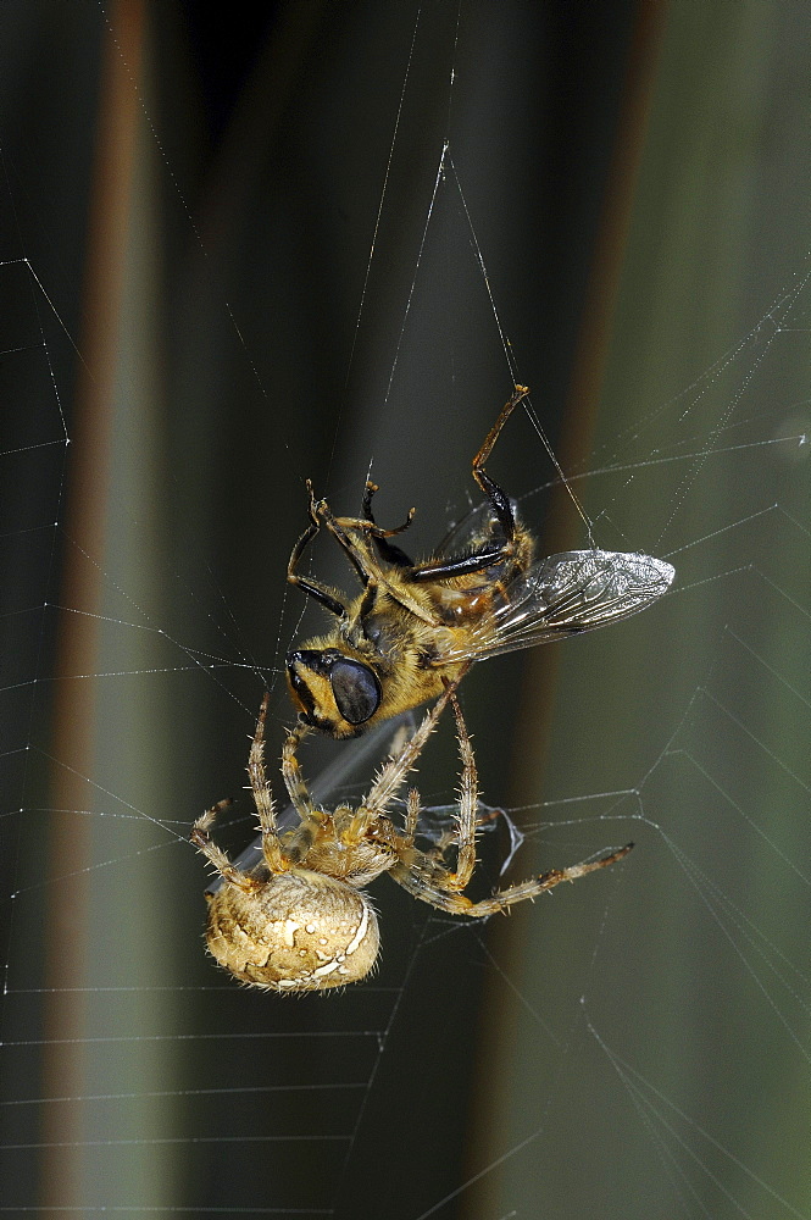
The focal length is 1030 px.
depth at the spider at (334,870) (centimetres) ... 6
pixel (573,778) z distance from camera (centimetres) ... 8
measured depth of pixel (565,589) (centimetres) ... 5
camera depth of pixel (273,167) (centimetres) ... 6
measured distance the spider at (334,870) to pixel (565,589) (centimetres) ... 2
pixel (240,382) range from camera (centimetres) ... 7
